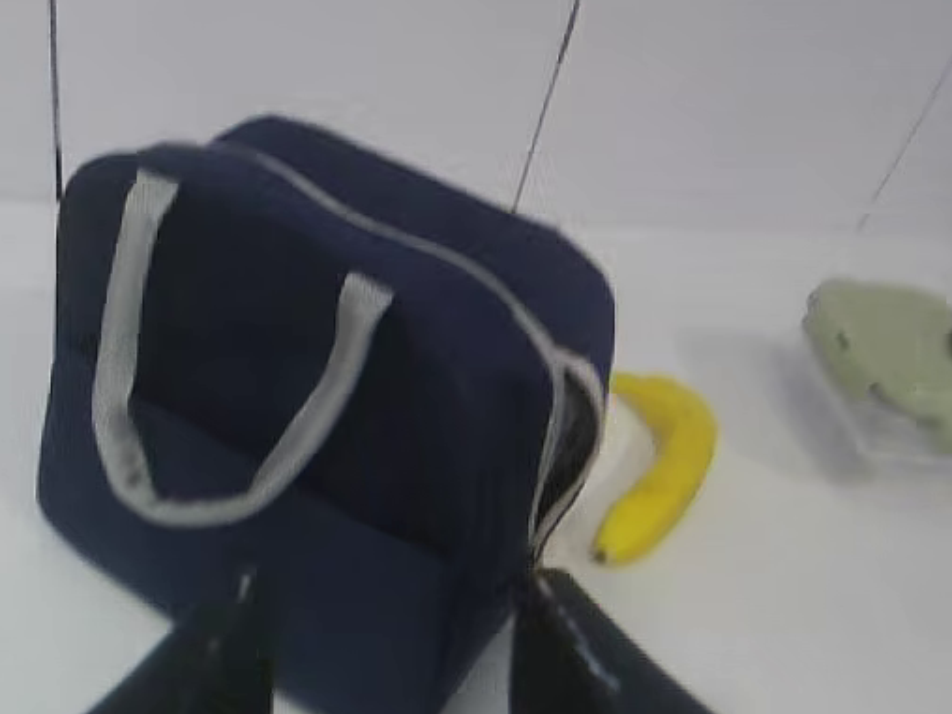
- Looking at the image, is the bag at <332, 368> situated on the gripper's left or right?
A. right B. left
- B. left
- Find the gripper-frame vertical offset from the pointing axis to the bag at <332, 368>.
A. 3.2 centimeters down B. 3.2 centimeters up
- A. 3.2 centimeters down
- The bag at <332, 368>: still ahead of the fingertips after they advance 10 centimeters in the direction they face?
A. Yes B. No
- A. Yes
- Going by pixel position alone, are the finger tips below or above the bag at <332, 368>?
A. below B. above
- A. below
